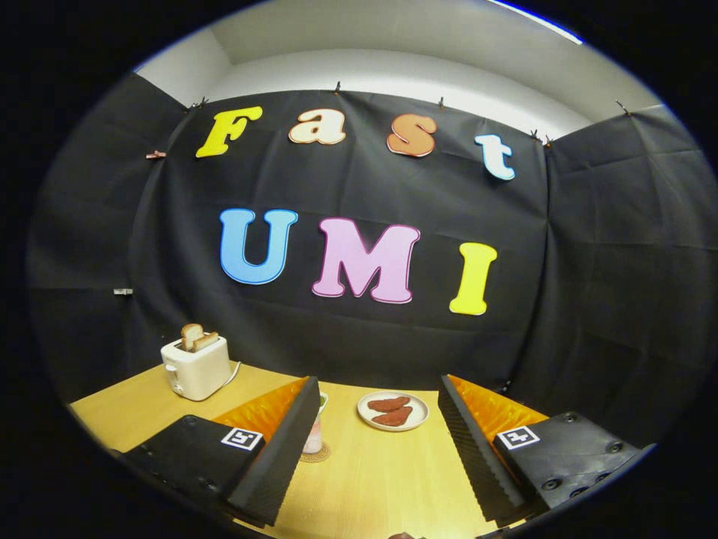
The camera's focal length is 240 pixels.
please estimate depth for point (440, 235)
Measure in cm. 82 centimetres
Looking at this photo, what's the depth of the plate at (393, 411) in cm? 56 centimetres
Depth reading at the round woven coaster at (316, 456) in cm? 34 centimetres
